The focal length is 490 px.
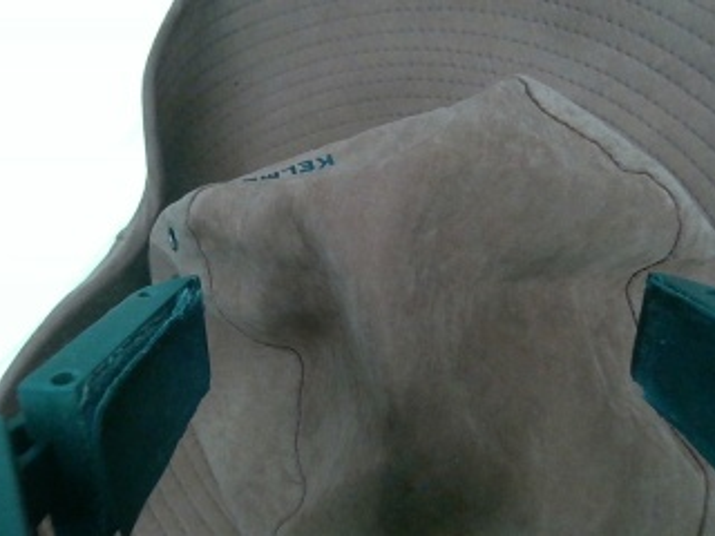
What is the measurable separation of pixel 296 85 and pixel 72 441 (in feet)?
0.592

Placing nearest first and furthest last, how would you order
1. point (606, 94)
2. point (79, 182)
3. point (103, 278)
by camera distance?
point (103, 278) < point (606, 94) < point (79, 182)

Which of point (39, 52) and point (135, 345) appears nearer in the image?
point (135, 345)

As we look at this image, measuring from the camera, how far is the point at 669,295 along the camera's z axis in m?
0.084

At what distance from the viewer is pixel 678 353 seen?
3.28 inches

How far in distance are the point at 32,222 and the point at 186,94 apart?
123 millimetres

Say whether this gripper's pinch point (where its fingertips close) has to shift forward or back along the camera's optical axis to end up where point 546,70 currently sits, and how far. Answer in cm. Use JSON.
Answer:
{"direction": "forward", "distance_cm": 9.1}

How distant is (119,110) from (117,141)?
17 mm

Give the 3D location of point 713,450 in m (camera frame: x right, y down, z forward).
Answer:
(0.058, 0.030, 0.078)

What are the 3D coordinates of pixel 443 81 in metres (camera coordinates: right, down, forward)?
(0.038, -0.081, 0.210)

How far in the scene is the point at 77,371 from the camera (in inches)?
2.49

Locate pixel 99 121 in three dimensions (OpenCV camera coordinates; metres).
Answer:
(-0.134, -0.076, 0.253)

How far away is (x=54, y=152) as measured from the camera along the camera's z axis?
0.253m

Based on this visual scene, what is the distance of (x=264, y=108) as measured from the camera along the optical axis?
211 millimetres

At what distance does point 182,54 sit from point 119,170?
91 mm

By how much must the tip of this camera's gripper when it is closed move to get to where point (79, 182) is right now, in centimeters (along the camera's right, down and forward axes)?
(-15.4, -5.2, 13.6)

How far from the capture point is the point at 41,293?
24.1 cm

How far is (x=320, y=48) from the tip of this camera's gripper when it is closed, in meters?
0.140

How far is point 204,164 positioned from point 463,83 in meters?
0.116

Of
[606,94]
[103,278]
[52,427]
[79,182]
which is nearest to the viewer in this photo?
[52,427]

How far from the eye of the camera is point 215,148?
0.669ft

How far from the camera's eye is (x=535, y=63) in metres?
0.204

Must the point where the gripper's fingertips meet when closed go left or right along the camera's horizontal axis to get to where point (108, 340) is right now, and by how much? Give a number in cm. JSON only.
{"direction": "left", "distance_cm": 4.8}

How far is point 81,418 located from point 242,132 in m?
0.169

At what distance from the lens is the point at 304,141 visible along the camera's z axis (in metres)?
0.216

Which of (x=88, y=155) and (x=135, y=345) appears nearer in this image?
(x=135, y=345)
